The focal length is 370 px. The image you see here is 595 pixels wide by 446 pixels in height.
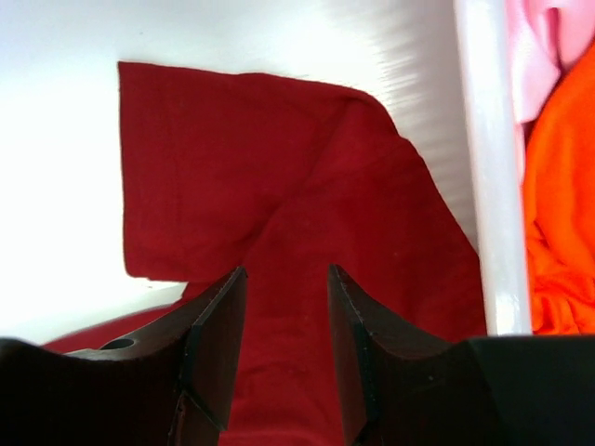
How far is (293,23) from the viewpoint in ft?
0.669

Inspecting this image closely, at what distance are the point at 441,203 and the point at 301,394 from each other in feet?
0.509

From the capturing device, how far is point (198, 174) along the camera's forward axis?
227mm

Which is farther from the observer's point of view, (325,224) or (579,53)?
(325,224)

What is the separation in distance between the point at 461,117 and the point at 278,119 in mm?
103

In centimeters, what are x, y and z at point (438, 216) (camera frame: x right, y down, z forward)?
(8.1, -0.5, 21.3)

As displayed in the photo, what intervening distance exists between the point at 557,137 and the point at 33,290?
324mm

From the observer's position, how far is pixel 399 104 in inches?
8.12

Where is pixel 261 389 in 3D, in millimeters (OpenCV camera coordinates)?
(-26, 113, 251)

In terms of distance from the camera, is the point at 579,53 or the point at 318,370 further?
the point at 318,370

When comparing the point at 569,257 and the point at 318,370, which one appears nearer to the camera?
the point at 569,257

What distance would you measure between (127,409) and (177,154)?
7.60 inches

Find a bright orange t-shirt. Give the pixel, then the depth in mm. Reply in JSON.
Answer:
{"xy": [558, 233], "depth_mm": 172}

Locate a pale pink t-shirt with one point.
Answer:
(544, 47)

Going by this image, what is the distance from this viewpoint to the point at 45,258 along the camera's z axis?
0.826 feet

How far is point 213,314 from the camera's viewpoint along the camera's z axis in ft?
0.304

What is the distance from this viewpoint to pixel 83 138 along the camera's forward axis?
23.1 cm

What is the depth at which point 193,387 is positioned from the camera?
74mm

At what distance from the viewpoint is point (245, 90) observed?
0.214m
